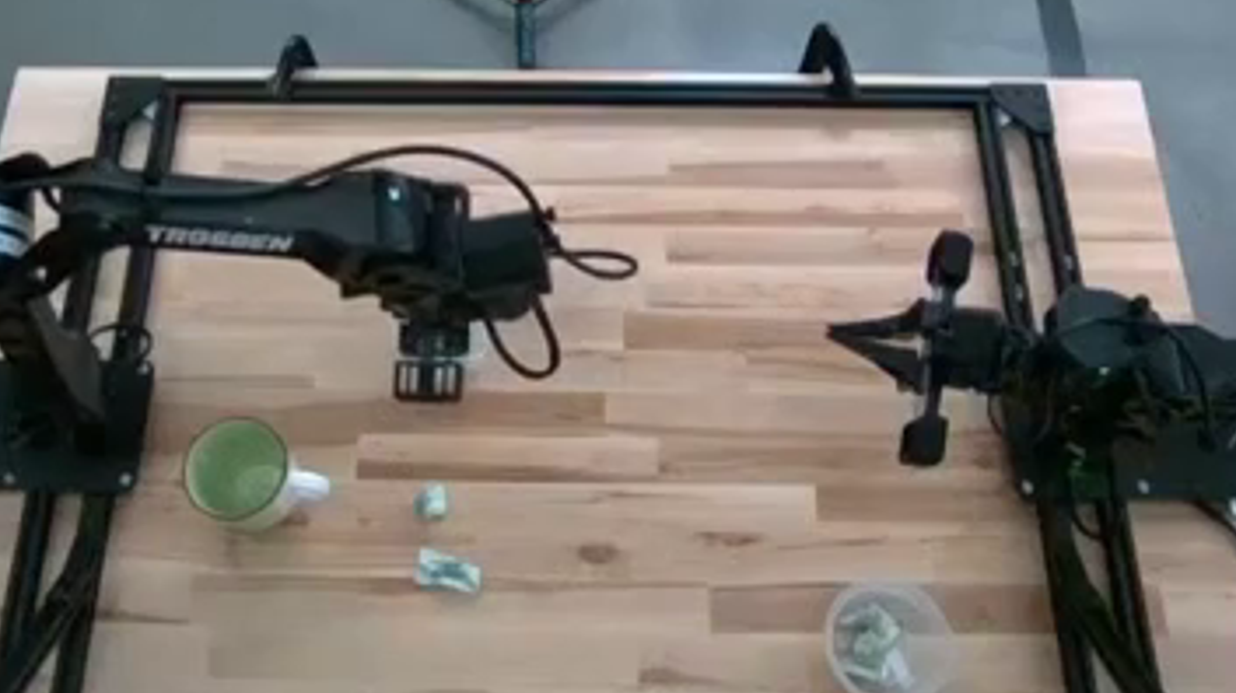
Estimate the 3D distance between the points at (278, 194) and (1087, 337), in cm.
56.9
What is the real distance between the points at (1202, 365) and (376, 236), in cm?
63.1
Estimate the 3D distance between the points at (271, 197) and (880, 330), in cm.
49.2
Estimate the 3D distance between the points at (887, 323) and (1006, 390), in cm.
10.3
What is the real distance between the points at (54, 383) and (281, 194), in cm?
30.2
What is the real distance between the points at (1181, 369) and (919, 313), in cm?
19.7
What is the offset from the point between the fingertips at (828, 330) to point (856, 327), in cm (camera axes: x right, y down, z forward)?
2.0, -0.4, -1.2
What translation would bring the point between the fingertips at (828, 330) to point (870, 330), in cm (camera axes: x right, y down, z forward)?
3.0, -0.1, -1.7
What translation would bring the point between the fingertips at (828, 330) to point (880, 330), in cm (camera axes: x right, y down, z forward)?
3.8, -0.1, -2.0
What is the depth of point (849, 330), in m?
0.912
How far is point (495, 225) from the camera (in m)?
0.797
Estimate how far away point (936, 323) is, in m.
0.889
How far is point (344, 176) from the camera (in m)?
0.745
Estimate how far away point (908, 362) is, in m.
0.880
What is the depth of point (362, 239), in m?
0.728
